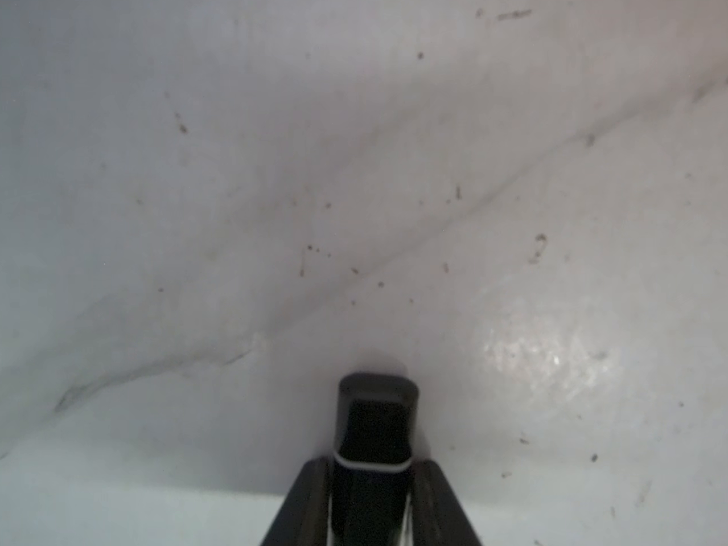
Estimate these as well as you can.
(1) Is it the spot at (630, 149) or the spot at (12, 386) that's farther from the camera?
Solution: I'd go with the spot at (12, 386).
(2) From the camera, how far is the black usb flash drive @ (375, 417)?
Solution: Estimated at 8.4 centimeters.
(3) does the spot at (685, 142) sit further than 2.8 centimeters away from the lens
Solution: yes
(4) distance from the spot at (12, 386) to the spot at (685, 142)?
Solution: About 15.2 centimeters.
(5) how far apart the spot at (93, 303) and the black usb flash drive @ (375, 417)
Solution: It's about 6.5 centimeters.
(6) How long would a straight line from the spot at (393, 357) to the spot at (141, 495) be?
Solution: The distance is about 7.5 centimeters.
